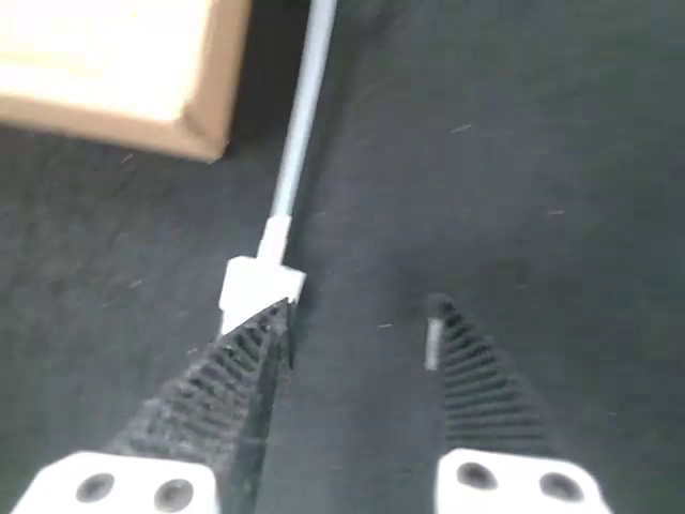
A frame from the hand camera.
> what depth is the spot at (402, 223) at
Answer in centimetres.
roughly 18.0 centimetres
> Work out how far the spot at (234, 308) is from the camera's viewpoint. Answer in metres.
roughly 0.169 metres
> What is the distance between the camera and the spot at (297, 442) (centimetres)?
roughly 17.7 centimetres
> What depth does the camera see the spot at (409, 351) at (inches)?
roughly 7.0 inches
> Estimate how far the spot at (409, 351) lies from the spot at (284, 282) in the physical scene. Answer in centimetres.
roughly 5.3 centimetres
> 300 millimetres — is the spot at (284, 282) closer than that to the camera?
yes
